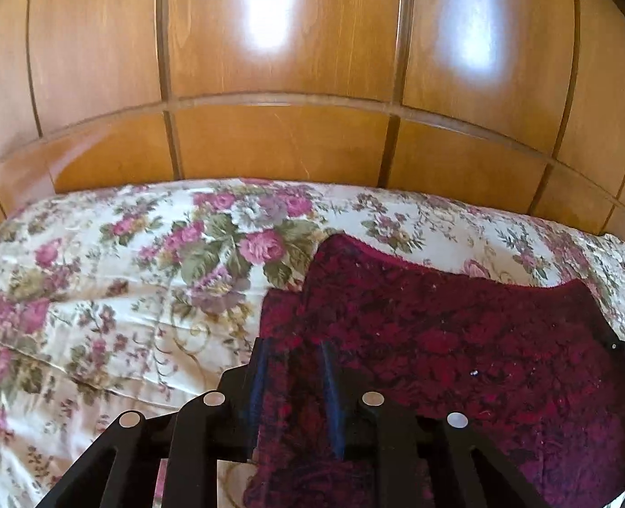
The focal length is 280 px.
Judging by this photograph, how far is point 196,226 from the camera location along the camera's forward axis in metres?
0.336

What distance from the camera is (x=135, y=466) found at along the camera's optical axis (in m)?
0.042

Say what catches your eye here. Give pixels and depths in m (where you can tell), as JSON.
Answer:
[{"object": "floral bedspread", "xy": [91, 293], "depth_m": 0.244}, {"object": "dark red knitted garment", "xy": [453, 352]}, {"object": "wooden panelled wardrobe", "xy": [285, 112], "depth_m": 0.422}]

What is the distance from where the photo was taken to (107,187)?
47.8 centimetres

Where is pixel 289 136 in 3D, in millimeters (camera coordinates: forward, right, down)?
(451, -37, -204)

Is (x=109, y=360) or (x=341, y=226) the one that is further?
(x=341, y=226)

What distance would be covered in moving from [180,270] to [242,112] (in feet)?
0.972

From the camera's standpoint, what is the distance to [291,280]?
0.283 m

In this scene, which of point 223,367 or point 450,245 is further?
point 450,245

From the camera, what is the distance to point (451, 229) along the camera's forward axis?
0.366m

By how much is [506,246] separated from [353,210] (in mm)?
249

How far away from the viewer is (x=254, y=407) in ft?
0.239

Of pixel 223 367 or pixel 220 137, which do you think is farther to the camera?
pixel 220 137

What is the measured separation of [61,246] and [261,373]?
411 mm

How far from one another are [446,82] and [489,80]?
9.0 cm

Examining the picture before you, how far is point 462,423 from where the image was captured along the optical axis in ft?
0.200

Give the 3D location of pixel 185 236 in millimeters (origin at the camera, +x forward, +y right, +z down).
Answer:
(322, -157, -24)

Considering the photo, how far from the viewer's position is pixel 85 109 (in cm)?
36.7
